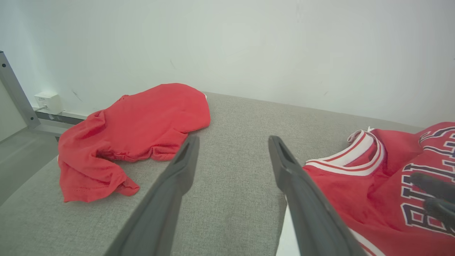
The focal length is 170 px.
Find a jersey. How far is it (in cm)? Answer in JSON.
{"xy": [360, 176], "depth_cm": 23.1}
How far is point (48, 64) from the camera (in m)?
0.664
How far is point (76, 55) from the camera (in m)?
0.633
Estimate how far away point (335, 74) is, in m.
0.590
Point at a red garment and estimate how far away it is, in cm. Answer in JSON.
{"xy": [133, 132], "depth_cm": 27.8}
